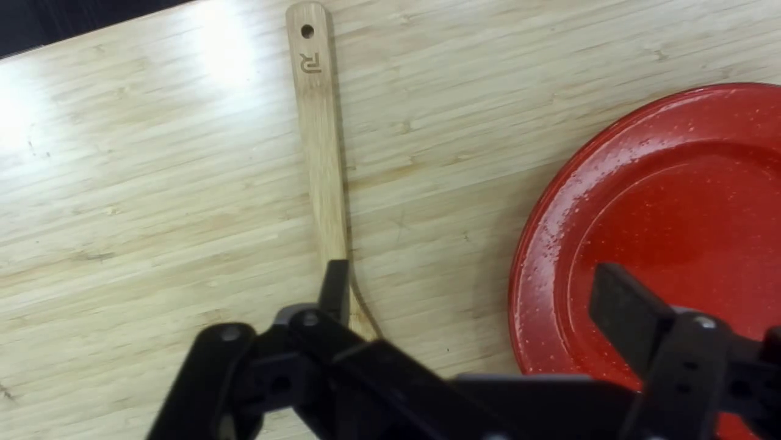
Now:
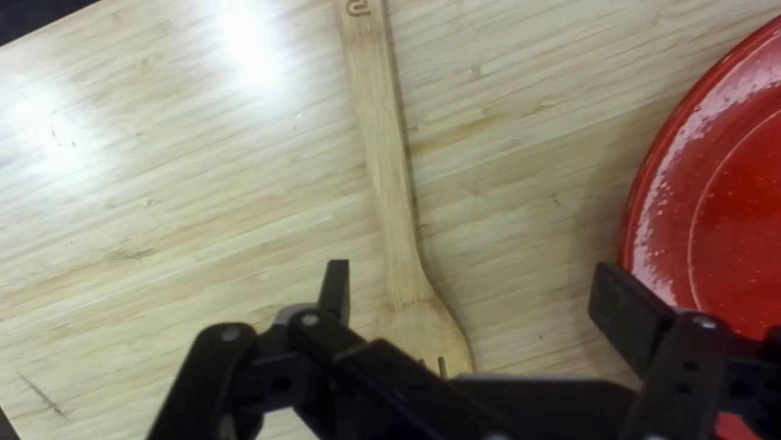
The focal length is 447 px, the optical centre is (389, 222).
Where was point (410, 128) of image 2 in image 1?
[349, 167]
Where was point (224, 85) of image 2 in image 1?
[191, 117]
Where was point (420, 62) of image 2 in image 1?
[360, 114]
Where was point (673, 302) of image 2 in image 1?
[554, 326]
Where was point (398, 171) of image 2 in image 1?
[336, 203]
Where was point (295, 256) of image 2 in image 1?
[242, 267]
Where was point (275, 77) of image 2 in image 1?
[236, 114]
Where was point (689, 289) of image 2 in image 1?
[567, 317]
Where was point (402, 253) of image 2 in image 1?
hidden
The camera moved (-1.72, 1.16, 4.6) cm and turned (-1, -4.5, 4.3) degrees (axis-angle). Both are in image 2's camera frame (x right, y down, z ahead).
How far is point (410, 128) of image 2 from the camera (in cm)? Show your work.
Same point in image 1: (349, 167)
Lens distortion: small
Without the rotation = (349, 167) rotated by (1, 4.5, -4.3) degrees = (380, 161)
Disparity in y = 161 - 128 = 33 px
Pixels from centre = 161 - 222 = -61 px
Depth = (focal length * move down - pixels from centre * move ahead) / disparity = (447 * 1.16 - (-61) * 4.6) / 33 = (518.52 - (-280.6)) / 33 = 799.12 / 33 = 24.2 cm
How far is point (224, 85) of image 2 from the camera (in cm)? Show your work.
Same point in image 1: (191, 117)
Lens distortion: small
Without the rotation = (191, 117) rotated by (1, 4.5, -4.3) degrees = (224, 126)
Disparity in y = 126 - 85 = 41 px
Pixels from centre = 126 - 222 = -96 px
Depth = (focal length * move down - pixels from centre * move ahead) / disparity = (447 * 1.16 - (-96) * 4.6) / 41 = (518.52 - (-441.6)) / 41 = 960.12 / 41 = 23.4 cm
